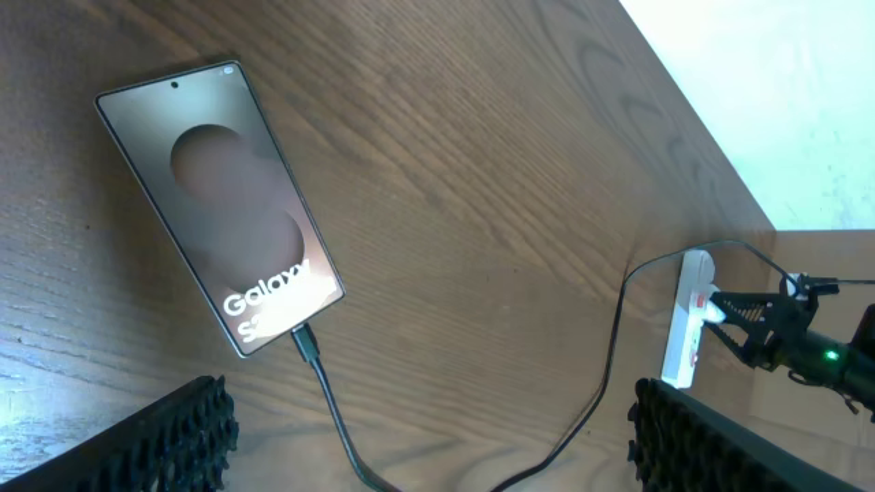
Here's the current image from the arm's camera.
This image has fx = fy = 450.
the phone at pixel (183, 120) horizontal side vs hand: left
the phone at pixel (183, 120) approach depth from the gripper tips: 18 cm
